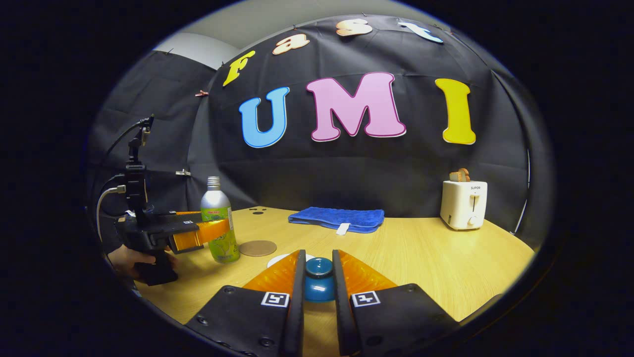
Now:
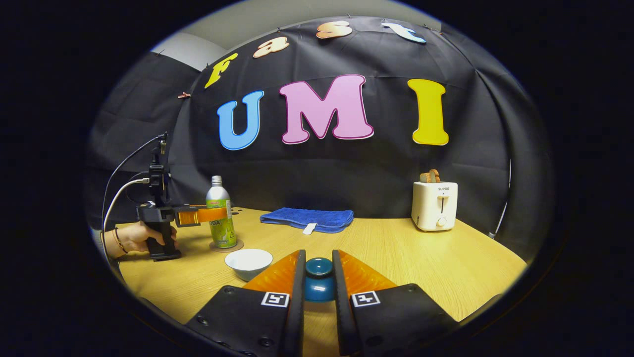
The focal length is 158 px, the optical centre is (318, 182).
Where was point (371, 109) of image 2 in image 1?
[402, 107]
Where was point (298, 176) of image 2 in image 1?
[328, 175]
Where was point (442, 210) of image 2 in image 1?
[473, 209]
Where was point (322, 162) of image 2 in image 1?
[354, 160]
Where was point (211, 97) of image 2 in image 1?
[231, 94]
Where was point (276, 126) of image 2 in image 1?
[303, 123]
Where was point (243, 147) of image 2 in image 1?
[269, 144]
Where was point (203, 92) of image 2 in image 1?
[222, 90]
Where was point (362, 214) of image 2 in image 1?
[393, 214]
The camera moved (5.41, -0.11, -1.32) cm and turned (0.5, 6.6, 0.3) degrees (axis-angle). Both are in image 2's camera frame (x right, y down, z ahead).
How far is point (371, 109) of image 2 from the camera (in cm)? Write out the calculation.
In image 1: (402, 107)
Lens distortion: too large to triangulate
Depth ≈ 51.2 cm
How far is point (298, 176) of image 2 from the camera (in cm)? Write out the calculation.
In image 1: (328, 175)
Lens distortion: small
Corrected for the turn = (328, 175) rotated by (-0.5, -6.6, -0.3) degrees = (310, 176)
Disparity in x = 310 − 298 = 12 px
Pixels from centre = 310 − 318 = -8 px
Depth = (focal length × move right − pixels from centre × move ahead) ÷ disparity = (158 × 5.41 − (-8) × (-1.32)) ÷ 12 = (854.78 − 10.56) ÷ 12 = 844.22 ÷ 12 = 70.4 cm
